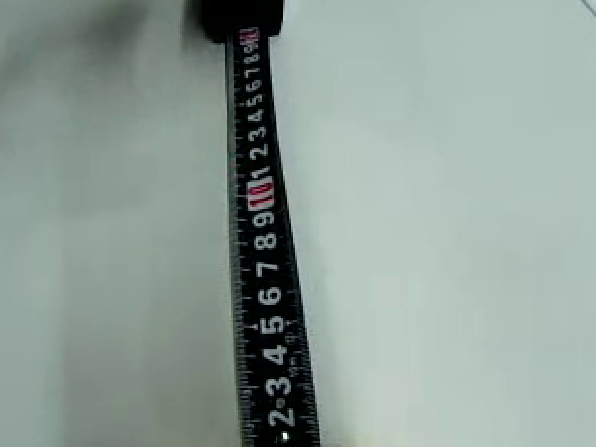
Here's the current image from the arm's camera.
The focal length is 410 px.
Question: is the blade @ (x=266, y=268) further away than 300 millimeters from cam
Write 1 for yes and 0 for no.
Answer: 0

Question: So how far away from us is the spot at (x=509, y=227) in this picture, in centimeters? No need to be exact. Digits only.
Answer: 15

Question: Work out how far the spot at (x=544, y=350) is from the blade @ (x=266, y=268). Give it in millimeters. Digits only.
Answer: 108

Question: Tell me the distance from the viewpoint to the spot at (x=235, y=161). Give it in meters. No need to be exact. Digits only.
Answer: 0.16

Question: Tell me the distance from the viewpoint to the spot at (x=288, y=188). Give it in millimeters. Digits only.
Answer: 165

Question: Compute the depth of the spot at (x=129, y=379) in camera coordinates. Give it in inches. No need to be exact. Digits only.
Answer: 5

